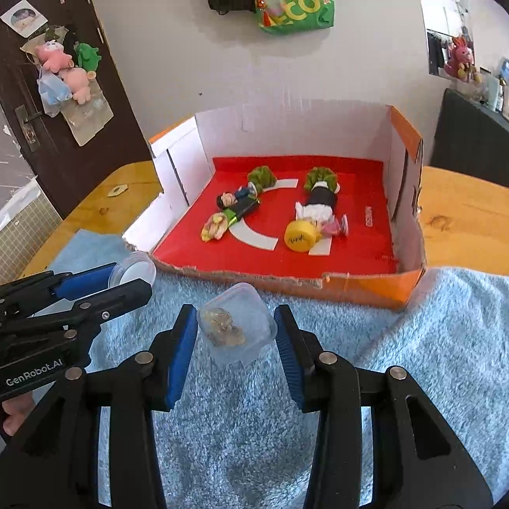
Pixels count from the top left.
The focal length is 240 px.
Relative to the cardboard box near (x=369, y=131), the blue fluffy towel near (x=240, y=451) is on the left in the image.
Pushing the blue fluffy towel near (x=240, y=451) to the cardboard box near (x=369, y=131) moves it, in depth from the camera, farther
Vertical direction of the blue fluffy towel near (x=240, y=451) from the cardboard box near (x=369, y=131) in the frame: down
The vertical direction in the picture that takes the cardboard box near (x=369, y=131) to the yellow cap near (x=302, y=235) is down.
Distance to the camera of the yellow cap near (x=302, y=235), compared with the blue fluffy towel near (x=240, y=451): farther.
